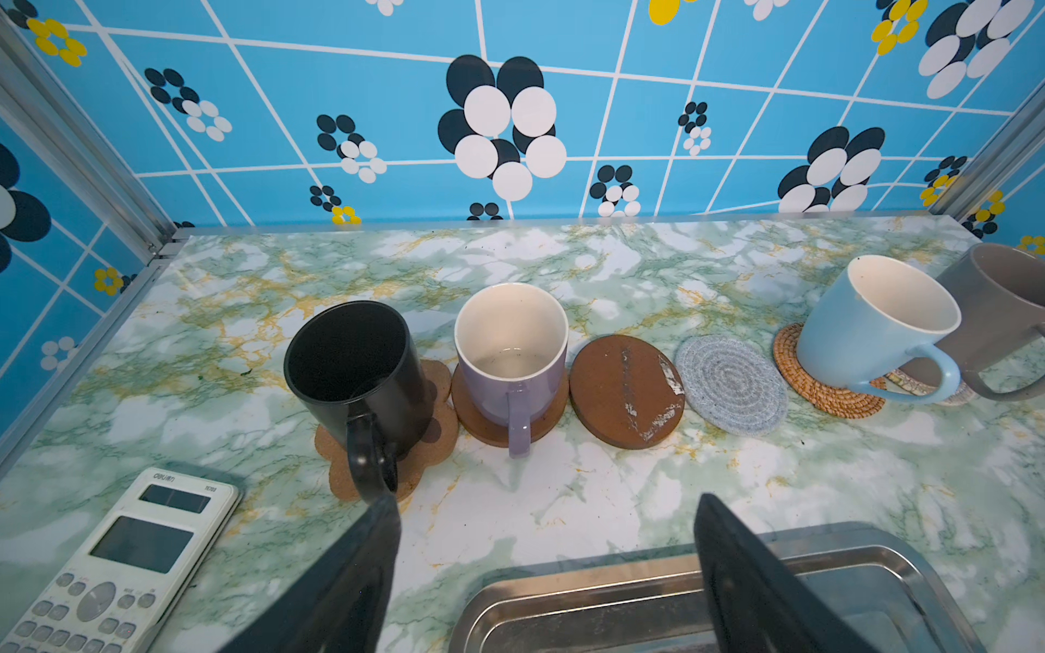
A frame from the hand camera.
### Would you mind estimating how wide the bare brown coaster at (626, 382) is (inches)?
4.2 in

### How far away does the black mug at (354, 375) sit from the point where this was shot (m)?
0.310 m

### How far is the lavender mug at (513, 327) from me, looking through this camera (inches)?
13.1 in

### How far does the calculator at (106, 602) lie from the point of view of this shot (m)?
0.231 m

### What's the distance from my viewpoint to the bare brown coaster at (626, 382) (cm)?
35.1 cm

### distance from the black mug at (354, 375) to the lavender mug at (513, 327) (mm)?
141 mm

